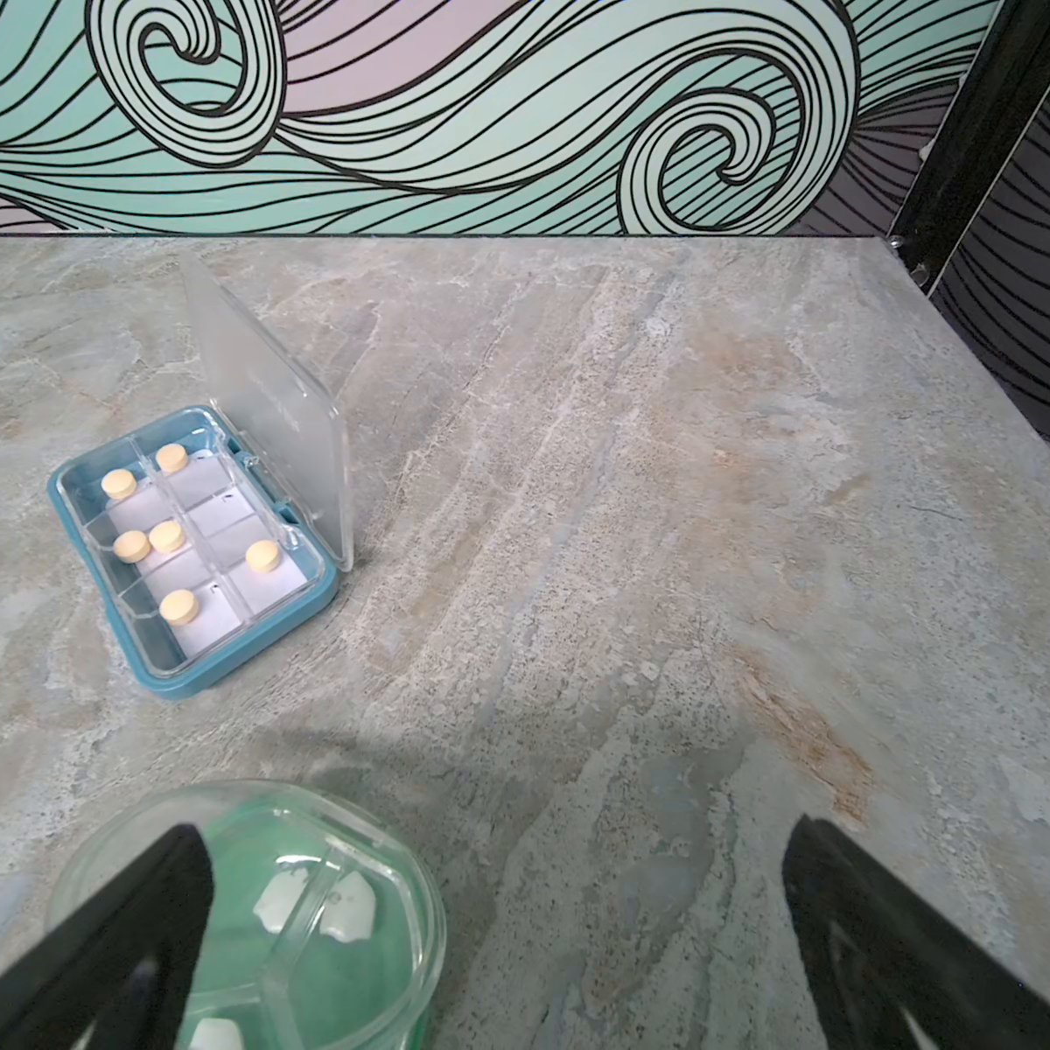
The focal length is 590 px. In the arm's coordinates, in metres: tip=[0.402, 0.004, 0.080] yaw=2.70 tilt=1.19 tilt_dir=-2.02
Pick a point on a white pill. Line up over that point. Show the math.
White pill: at (115, 483)
Spot straight below the gripper: (476, 942)
Gap right in the image ≈ -0.146 m
Gap up in the image ≈ 0.139 m
Image right, in the arm's axes = (cos(yaw), sin(yaw)) = (cos(2.70), sin(2.70)) = (-0.904, 0.427)
Image up, in the arm's axes = (-sin(yaw), cos(yaw)) = (-0.427, -0.904)
Move = gap right × image right + gap up × image up = -0.146 × (-0.904, 0.427) + 0.139 × (-0.427, -0.904) = (0.073, -0.188) m
New position = tip + move = (0.402, 0.004) + (0.073, -0.188) = (0.475, -0.184) m
Length of the move = √(0.073² + (-0.188)²) = 0.202 m
Lined up before the move (within 0.02 m)? 0.202 ≥ 0.02, so no
